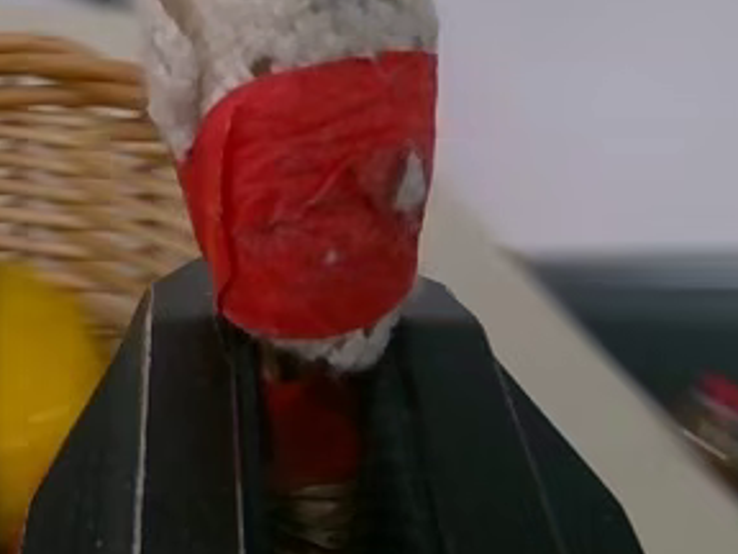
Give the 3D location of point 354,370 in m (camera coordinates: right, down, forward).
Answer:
(-0.001, 0.006, 0.072)

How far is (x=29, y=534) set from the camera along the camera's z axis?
5.9cm

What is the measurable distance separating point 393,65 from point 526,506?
0.094ft

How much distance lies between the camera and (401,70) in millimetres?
66

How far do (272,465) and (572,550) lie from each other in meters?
0.02

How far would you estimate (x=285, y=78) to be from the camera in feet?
0.21

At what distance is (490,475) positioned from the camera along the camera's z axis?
66 millimetres

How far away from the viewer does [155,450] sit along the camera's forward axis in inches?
2.46

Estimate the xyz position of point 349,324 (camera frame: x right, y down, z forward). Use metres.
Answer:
(-0.001, 0.003, 0.070)

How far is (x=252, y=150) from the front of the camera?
63mm

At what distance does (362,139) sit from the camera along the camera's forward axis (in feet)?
0.21

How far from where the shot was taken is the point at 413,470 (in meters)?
0.07

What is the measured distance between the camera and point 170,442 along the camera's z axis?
0.206ft

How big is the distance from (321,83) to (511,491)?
0.092ft

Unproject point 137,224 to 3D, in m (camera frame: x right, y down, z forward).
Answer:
(-0.054, -0.012, 0.234)
